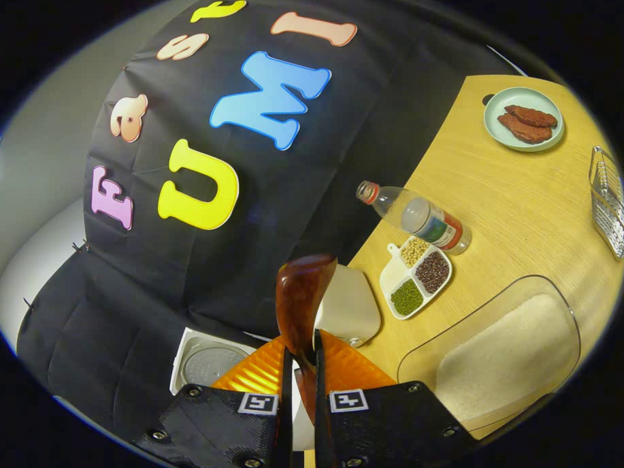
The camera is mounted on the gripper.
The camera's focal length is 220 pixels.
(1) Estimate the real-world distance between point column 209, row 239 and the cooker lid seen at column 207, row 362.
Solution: Close to 0.515 meters.
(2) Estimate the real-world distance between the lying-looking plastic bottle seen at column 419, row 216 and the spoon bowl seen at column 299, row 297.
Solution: Close to 0.265 meters.
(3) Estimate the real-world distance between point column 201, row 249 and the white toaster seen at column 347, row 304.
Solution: Close to 0.627 meters.
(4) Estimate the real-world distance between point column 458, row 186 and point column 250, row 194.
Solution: Close to 0.609 meters.
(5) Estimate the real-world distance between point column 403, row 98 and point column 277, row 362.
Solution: Close to 0.748 meters.
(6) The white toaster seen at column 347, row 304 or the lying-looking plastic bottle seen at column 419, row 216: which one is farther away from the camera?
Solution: I think the white toaster.
